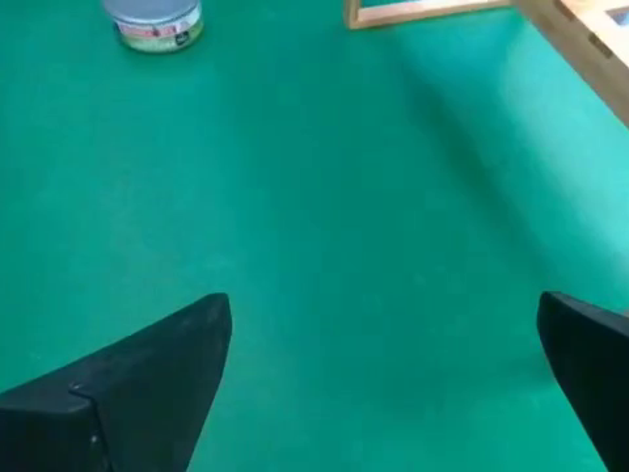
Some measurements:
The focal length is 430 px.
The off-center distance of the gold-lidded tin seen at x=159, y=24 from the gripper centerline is 7.2 inches left.
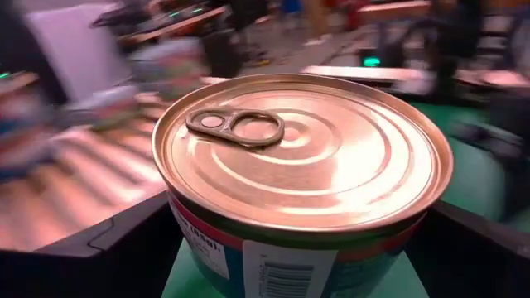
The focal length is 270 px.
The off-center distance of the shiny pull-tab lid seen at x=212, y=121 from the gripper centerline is 1.1 inches left.
